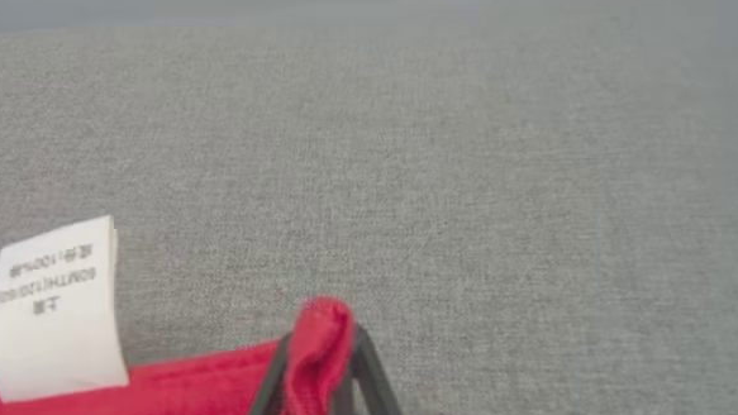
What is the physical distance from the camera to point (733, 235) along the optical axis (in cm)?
16.7

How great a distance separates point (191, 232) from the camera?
0.177 meters

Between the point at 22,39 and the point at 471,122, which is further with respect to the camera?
the point at 22,39

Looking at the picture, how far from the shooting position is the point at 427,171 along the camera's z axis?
0.190m

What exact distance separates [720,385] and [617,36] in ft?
0.479

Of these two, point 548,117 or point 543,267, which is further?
point 548,117

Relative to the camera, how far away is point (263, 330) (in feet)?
0.491

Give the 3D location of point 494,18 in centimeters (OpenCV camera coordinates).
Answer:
(4.9, -7.4, 26.3)

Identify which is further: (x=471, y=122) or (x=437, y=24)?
(x=437, y=24)

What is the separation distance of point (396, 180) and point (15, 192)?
123 mm

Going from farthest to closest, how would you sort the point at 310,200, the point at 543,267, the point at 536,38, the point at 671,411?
the point at 536,38
the point at 310,200
the point at 543,267
the point at 671,411

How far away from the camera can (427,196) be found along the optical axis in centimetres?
18.2

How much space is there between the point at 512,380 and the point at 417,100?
0.111m

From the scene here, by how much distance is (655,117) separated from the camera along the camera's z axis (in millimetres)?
205

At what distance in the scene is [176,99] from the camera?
232 millimetres

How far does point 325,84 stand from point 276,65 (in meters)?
0.027

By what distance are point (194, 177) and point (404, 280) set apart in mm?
78

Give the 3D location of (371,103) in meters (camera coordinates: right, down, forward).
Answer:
(0.000, -0.035, 0.220)

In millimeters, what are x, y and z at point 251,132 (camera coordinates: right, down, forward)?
(-40, -25, 212)

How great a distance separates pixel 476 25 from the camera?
259 mm

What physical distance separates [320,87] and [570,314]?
0.405ft

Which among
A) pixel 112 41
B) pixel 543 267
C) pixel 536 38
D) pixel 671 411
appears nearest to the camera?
pixel 671 411

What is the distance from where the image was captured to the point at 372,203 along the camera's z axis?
18.2 cm
